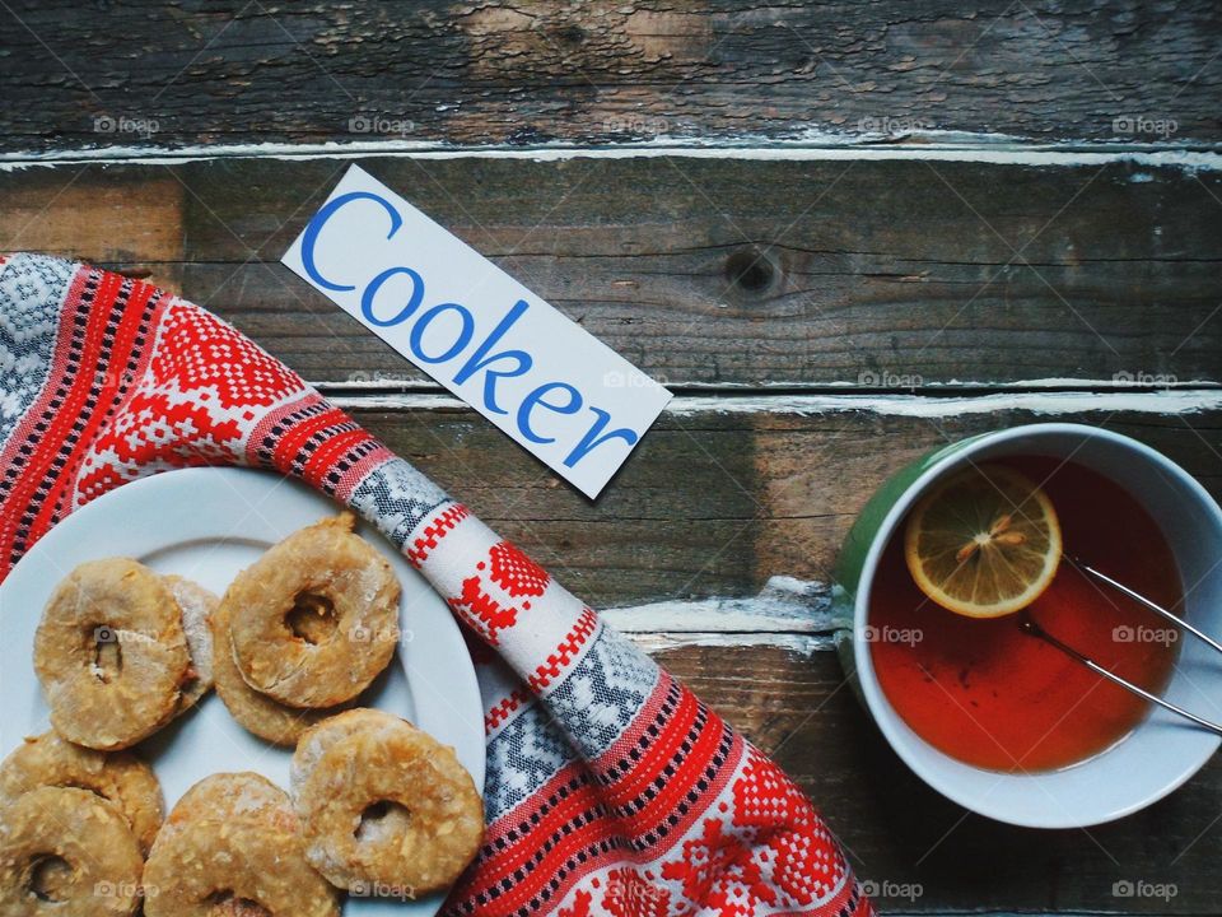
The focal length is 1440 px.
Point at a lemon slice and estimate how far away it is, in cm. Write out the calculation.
Position in the image: (983, 541)
Opposite edges: (908, 567), (1055, 518)
Apparent span = √((1055 − 908)² + (567 − 518)²) = 155 px
True span ≈ 4.8 cm
Depth = focal length × true span ÷ apparent span = 1440 × 4.8 ÷ 155 = 44.6 cm
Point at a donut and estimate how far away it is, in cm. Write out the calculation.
Position in the image: (111, 655)
Opposite edges: (106, 749), (113, 558)
Apparent span = √((113 − 106)² + (749 − 558)²) = 191 px
True span ≈ 6.0 cm
Depth = focal length × true span ÷ apparent span = 1440 × 6.0 ÷ 191 = 45.2 cm
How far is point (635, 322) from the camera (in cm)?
50.6
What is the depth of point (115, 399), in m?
0.492
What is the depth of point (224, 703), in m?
0.464
